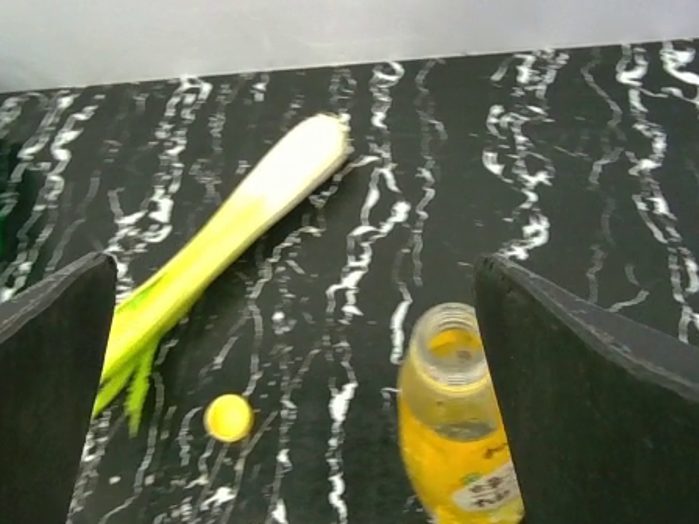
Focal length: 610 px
Suppose someone rolled the yellow cap located at (230,414) directly at the bottle located at (451,435). Would it head toward the left or right of the photo?
Answer:
right
A hand reaching in from which edge of the photo is less likely to knock the yellow cap located at (230,414), left or right?
Answer:
right
Counting everything to the gripper's right as seen by the camera, is the bottle located at (451,435) one of the things counted?
Answer:
yes
Which of the yellow cap located at (230,414) or the bottle located at (451,435) could the wrist camera touch with a shorter straight move?
Answer:
the bottle
